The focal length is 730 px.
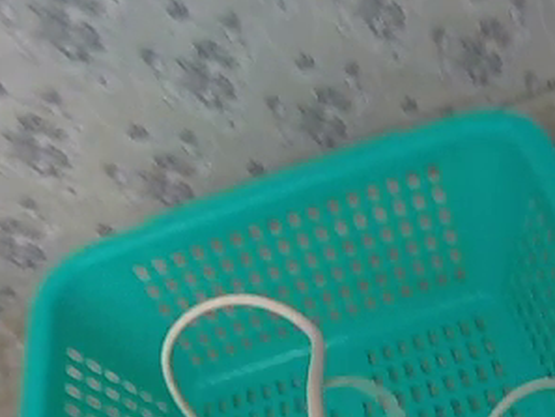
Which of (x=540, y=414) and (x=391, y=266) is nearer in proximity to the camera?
(x=540, y=414)

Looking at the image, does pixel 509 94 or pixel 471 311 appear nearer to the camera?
pixel 471 311

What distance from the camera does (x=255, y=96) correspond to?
0.481m

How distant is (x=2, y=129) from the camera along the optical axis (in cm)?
46.0

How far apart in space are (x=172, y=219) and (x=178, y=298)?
46 millimetres

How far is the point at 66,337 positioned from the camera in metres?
0.360

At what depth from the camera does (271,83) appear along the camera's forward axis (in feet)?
1.567

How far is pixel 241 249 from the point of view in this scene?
38.0 cm

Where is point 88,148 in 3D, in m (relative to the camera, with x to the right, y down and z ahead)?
(-0.120, -0.037, 0.481)

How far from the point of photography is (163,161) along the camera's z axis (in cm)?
50.0

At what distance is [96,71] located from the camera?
1.469ft

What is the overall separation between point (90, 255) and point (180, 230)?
48 millimetres

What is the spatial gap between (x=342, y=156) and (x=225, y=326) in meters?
0.118

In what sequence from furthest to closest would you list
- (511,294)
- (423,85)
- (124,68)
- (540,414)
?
(423,85) > (124,68) > (511,294) > (540,414)

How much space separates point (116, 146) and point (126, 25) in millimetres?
85

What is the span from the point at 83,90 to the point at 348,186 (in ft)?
0.607

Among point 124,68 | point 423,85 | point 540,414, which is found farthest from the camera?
point 423,85

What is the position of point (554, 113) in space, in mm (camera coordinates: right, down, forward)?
(192, -66, 504)

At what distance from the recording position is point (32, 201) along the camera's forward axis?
49.9 centimetres

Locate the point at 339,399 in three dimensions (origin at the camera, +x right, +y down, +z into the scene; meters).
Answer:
(0.034, 0.104, 0.391)

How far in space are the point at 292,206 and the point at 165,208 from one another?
7.15 inches

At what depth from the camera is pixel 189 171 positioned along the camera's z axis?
511 millimetres
